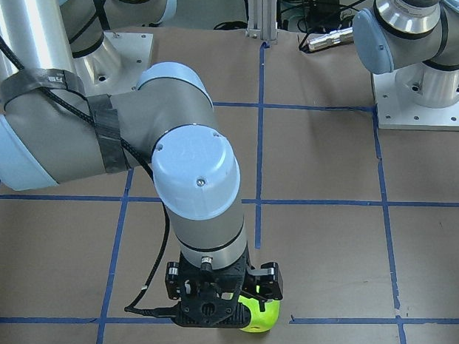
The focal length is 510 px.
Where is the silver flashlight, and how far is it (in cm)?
(341, 35), 115.3 cm
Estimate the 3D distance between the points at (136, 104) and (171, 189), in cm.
12.1
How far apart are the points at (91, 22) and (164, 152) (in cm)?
63.7
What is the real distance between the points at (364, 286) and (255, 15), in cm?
66.4
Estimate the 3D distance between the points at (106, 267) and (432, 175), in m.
0.642
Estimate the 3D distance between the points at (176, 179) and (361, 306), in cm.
50.4
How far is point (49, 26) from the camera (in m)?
0.516
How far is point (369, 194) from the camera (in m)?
0.991
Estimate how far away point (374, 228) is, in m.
0.951
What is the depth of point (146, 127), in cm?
51.5
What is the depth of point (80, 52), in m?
0.988
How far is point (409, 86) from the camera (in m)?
1.094
